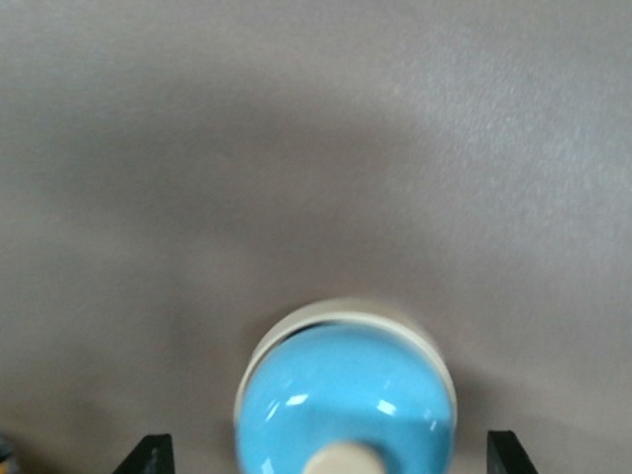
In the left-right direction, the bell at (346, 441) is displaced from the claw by 0.6 centimeters to the right.
